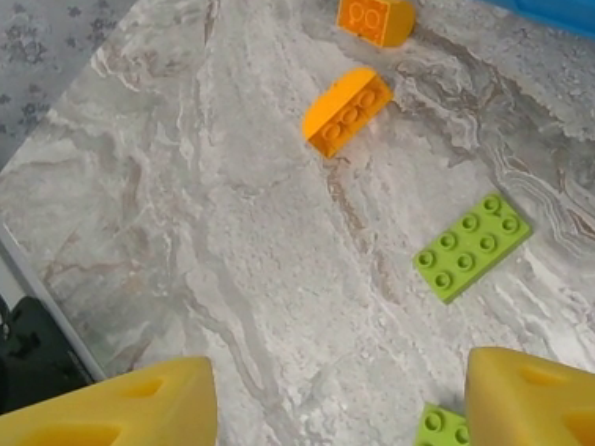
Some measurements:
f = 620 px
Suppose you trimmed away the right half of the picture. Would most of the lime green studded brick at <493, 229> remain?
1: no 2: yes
1
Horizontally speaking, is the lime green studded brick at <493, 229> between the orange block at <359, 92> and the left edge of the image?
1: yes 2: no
2
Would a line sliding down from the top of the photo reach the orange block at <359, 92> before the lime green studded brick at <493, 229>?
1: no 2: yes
2
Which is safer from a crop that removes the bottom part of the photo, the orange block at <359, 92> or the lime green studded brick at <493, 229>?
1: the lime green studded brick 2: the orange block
2
